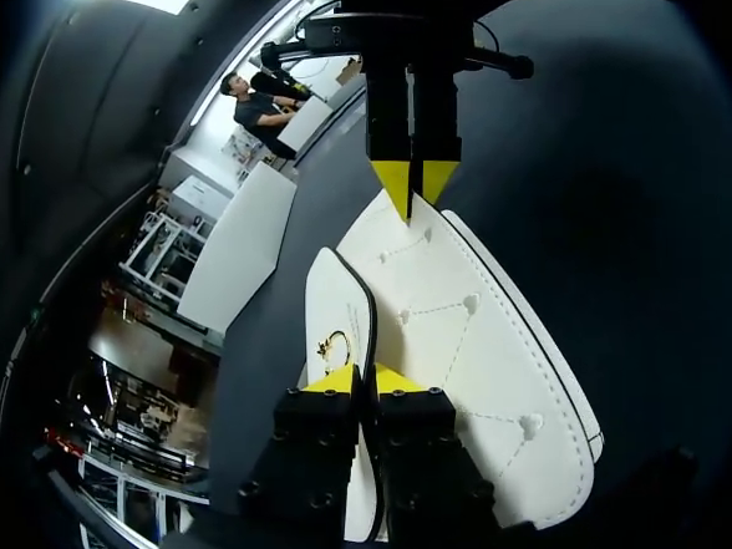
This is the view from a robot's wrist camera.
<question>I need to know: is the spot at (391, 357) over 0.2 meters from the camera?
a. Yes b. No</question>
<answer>b.</answer>
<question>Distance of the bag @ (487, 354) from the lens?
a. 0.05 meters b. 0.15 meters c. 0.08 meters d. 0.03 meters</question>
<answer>c.</answer>
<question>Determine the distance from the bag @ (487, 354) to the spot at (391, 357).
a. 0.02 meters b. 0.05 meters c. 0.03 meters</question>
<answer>b.</answer>
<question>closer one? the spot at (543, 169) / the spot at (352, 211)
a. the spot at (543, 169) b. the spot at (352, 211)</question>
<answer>a.</answer>
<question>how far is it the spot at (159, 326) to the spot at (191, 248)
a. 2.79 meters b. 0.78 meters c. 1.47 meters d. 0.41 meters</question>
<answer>c.</answer>
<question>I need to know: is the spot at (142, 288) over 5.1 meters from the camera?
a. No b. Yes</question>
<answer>a.</answer>
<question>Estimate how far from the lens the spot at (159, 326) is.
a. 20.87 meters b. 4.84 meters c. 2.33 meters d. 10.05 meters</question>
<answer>c.</answer>
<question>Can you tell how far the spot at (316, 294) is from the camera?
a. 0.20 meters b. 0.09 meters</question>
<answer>a.</answer>
